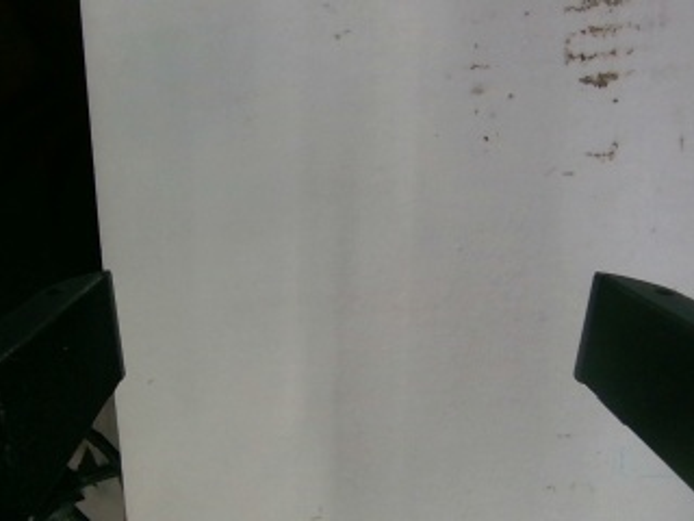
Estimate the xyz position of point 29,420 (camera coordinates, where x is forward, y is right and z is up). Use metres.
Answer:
(0.063, -0.046, -0.023)

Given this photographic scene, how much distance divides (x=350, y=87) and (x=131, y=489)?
225 millimetres

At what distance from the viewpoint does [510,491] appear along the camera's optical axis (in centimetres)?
23.8

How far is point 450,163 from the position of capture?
222 millimetres

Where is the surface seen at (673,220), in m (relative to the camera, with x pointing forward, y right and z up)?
(0.229, 0.148, 0.018)

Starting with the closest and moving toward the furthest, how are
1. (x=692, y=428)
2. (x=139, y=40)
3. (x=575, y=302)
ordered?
1. (x=692, y=428)
2. (x=139, y=40)
3. (x=575, y=302)

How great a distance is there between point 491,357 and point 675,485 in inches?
4.27

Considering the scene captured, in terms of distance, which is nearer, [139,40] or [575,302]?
[139,40]

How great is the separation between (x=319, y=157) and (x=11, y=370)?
0.174m

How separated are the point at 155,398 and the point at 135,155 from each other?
119 mm

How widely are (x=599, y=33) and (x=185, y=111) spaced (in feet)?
0.623

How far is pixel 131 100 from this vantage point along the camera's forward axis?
0.696 feet

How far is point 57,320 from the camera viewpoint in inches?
2.77

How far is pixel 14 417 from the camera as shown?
2.37 inches

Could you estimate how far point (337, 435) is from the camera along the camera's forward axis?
0.232m

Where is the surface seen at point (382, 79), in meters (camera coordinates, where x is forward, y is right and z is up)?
(0.217, 0.016, 0.083)

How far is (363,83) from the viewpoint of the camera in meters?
0.217

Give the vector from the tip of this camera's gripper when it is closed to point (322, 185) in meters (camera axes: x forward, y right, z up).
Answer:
(0.107, -0.010, 0.041)

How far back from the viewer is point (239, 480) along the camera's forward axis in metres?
0.232

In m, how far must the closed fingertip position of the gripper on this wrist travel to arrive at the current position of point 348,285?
0.112

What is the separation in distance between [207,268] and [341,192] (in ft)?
0.241

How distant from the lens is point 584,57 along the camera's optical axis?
0.220 m

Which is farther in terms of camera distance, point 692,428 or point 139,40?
point 139,40

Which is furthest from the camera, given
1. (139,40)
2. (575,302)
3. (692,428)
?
(575,302)

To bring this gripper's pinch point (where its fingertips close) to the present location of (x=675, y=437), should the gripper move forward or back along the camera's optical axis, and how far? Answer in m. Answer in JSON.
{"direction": "back", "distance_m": 0.031}

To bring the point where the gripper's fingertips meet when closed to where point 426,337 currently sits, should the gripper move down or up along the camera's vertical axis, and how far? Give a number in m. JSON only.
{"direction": "down", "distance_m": 0.030}
